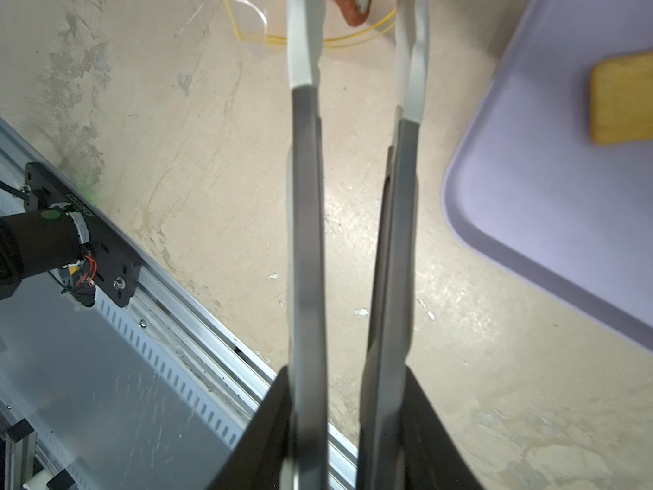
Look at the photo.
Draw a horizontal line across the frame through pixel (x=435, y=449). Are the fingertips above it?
yes
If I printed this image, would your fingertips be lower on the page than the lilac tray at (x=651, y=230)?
yes
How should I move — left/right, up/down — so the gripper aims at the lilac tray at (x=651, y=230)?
right by 15.4 cm, then up by 0.8 cm
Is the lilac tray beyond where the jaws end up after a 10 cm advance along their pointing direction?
no
